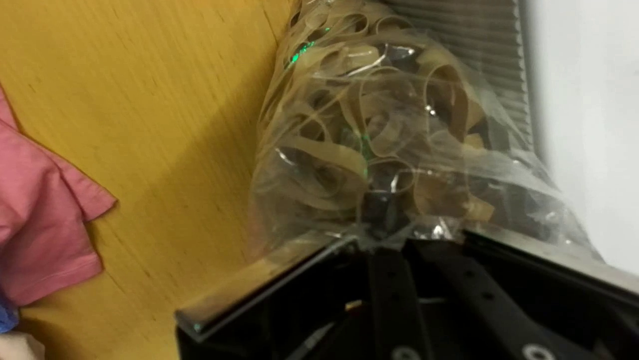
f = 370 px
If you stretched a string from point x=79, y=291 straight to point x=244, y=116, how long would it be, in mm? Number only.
246
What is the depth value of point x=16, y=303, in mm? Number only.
313
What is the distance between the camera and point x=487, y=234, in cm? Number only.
12.0
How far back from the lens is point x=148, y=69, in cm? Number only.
28.4
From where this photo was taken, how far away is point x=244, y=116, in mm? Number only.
316
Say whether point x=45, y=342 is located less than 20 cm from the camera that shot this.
no
